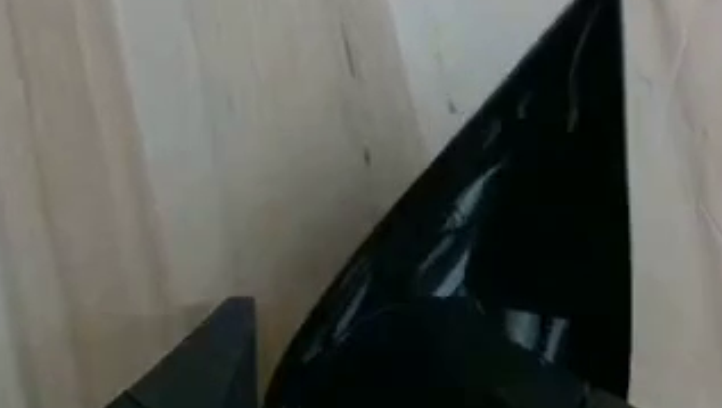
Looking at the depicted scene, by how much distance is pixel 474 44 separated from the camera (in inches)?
4.86

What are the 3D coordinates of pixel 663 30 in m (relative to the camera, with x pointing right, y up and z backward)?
(0.049, 0.028, -0.127)

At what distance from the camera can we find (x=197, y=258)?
0.116 m

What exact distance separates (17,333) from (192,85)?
48 millimetres

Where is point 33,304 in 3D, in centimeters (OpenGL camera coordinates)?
(-5.2, -1.6, -11.2)

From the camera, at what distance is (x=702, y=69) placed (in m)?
0.128

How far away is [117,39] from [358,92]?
0.130 feet

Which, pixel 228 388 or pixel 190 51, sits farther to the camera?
pixel 190 51

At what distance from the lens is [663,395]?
0.123 meters

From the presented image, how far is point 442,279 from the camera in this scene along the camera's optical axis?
0.109m

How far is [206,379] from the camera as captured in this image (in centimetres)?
7.6

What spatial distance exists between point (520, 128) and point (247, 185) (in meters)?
0.042

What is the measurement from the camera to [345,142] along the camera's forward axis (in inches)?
4.72

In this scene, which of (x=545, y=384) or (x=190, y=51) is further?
(x=190, y=51)

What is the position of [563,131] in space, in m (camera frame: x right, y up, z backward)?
(0.029, 0.011, -0.114)

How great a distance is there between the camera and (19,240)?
0.112 m

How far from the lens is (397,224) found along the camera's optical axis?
0.109 meters

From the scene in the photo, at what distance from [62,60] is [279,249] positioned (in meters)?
0.046

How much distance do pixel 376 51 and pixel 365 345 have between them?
0.047 m

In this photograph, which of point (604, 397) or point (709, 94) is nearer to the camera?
point (604, 397)
